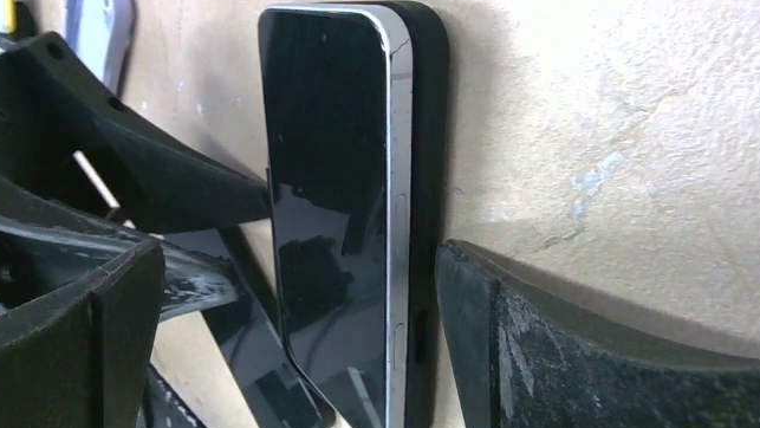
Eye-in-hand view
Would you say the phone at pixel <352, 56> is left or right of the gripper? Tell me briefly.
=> Measured against the claw, the phone at pixel <352, 56> lies right.
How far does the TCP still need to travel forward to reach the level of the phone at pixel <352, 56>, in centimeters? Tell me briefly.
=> The gripper's remaining advance to be level with the phone at pixel <352, 56> is 3.0 cm.
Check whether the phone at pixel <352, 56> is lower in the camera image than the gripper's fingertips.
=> No.
